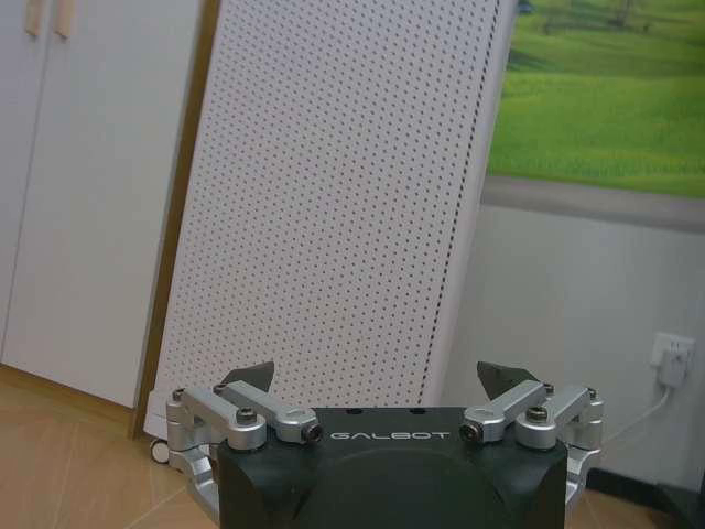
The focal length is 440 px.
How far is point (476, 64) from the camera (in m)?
0.70
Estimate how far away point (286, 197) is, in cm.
79.5
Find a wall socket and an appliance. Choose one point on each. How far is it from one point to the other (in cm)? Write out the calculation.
Wall socket: at (672, 359), depth ≈ 103.5 cm
Appliance: at (343, 198), depth ≈ 76.4 cm
Difference across the image ≈ 85.8 cm
Depth difference = 103.5 - 76.4 = 27.1 cm
Total distance = sqrt(difference across the image^2 + depth difference^2) = sqrt(85.8^2 + 27.1^2) = 90.0 cm
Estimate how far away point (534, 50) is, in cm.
116.1
